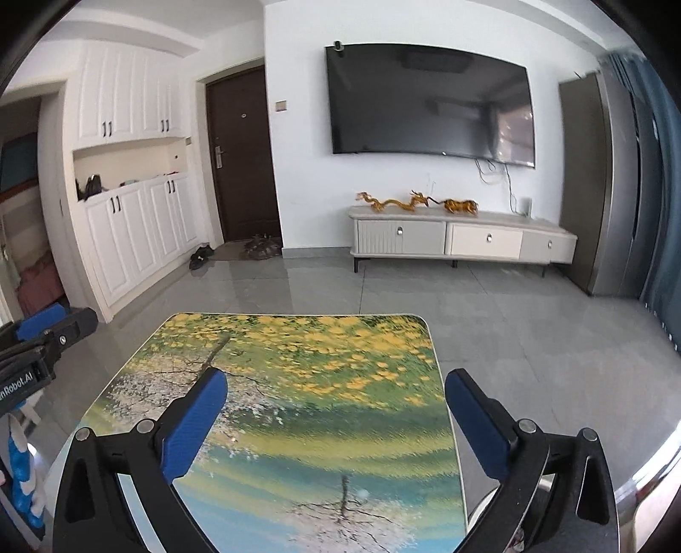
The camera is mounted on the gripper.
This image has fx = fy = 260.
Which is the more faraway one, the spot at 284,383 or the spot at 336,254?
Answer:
The spot at 336,254.
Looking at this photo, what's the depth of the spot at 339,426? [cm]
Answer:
Roughly 29.9 centimetres.
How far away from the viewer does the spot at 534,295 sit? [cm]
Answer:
Roughly 139.0 centimetres.
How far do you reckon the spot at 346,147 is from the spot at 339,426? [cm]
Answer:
Roughly 178.5 centimetres.
